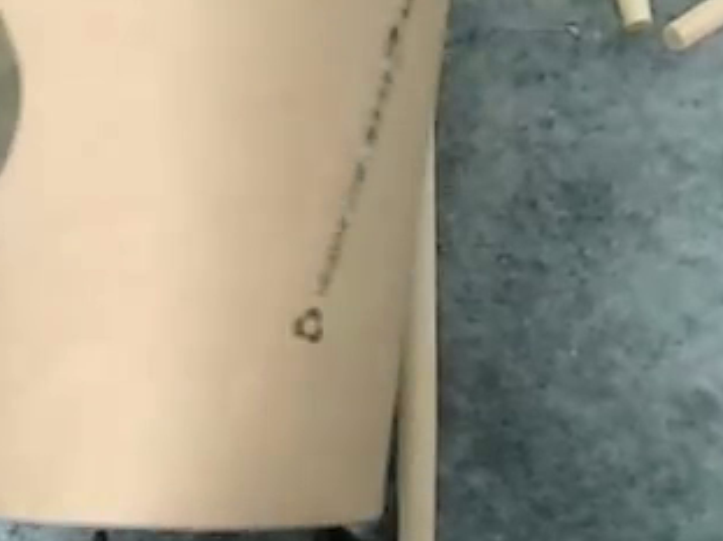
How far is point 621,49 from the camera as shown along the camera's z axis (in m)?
0.141

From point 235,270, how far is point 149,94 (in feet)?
0.052

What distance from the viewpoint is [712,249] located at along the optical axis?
0.135 meters

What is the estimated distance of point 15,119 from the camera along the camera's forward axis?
8.9 centimetres

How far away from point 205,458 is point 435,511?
0.162 ft

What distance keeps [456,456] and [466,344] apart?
0.014 meters

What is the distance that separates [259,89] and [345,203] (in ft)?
0.040

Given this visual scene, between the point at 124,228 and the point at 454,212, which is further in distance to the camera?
the point at 454,212

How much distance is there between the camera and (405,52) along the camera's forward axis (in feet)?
0.317

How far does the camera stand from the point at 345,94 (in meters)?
0.092

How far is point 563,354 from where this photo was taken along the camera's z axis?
133mm

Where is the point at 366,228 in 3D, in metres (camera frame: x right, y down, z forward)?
(0.000, -0.004, 0.094)

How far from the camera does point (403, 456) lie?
0.127 meters

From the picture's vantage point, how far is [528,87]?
0.459 feet

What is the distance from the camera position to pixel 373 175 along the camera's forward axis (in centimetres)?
9.4

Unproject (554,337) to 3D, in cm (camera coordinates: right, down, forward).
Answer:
(2.3, 0.8, 13.4)

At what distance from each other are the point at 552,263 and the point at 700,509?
3.4 cm

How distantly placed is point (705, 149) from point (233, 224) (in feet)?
0.239

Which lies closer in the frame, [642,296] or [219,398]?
[219,398]

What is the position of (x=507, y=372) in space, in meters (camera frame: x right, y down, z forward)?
(0.018, 0.013, 0.133)

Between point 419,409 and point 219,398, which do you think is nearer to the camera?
point 219,398
